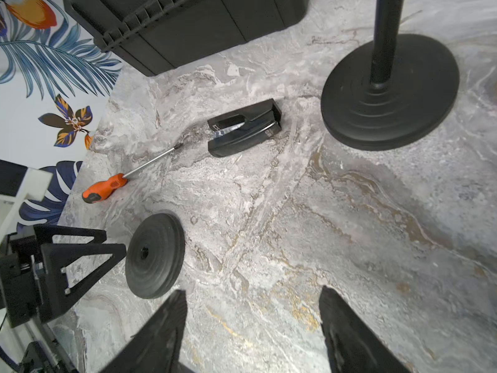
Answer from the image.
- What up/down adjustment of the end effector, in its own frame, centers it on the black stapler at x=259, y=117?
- up 0.041 m
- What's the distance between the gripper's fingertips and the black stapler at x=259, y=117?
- 0.201 m
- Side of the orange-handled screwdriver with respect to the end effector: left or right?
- left
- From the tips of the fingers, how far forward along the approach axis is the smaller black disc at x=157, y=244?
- 0.160 m
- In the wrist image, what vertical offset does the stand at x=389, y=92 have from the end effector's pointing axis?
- up 0.071 m
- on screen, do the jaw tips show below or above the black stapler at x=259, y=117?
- below
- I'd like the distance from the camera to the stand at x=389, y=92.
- 0.194 m
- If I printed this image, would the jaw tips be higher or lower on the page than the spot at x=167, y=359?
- higher
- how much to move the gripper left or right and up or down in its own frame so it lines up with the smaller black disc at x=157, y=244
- left 0.137 m and down 0.113 m
